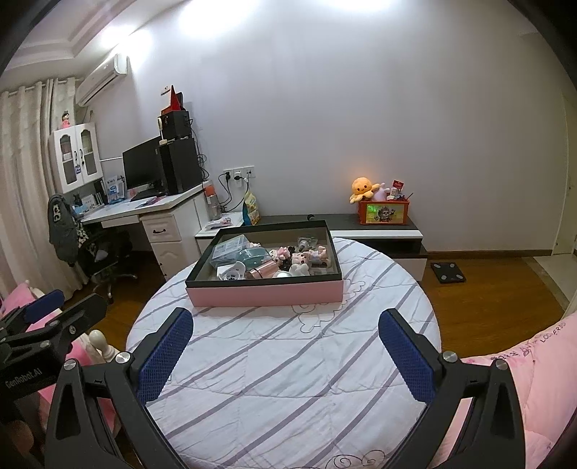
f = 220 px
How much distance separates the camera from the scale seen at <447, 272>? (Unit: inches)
54
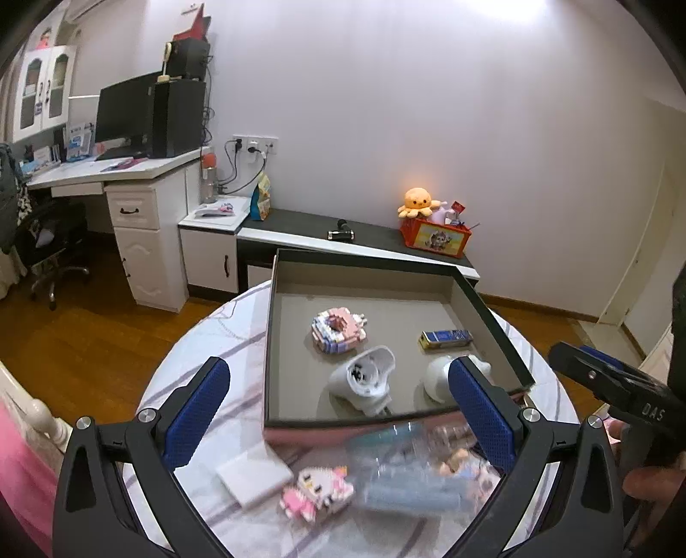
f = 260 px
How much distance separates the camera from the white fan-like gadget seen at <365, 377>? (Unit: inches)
9
